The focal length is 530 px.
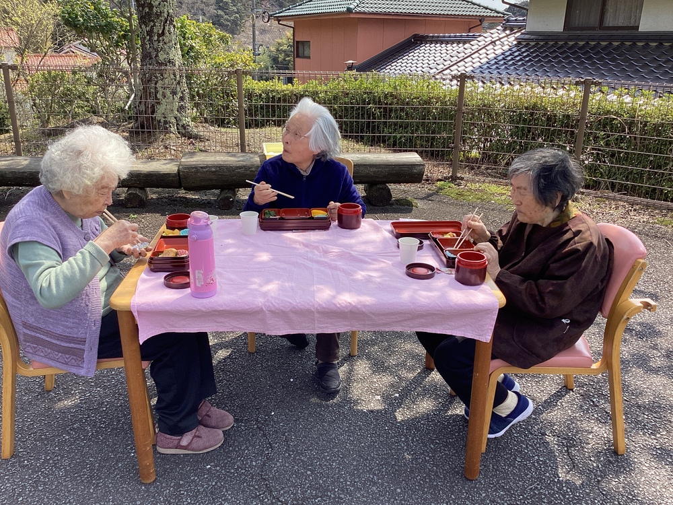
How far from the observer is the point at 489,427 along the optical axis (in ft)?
7.95

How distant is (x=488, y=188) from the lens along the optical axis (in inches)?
277

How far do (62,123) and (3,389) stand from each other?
18.2ft

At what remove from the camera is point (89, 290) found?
6.92 ft

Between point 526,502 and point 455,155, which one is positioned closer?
point 526,502

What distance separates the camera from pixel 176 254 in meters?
2.26

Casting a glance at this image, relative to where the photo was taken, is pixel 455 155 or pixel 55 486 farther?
pixel 455 155

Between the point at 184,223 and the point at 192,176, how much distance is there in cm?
357

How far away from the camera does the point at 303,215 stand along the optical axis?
283 centimetres

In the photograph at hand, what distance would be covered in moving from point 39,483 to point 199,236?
1328 millimetres

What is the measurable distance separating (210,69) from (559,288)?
5.87 meters

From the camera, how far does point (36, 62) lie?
12.2 metres

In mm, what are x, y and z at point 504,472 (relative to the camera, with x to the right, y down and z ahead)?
(732, 958, 2309)

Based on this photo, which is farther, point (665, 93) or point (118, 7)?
point (118, 7)

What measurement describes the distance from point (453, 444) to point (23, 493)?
6.08ft

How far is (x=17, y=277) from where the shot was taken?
2014mm

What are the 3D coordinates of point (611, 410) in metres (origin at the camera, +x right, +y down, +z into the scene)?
(1.25, 0.72, 2.41)

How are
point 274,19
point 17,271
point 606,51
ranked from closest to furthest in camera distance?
point 17,271 → point 606,51 → point 274,19

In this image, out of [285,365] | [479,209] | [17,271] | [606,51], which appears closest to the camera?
[17,271]

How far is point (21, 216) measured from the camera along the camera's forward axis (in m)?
1.96

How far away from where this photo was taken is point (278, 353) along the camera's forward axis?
323cm

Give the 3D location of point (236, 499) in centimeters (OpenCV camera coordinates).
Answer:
(-40, 100, 214)

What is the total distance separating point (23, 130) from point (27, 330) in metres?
6.00
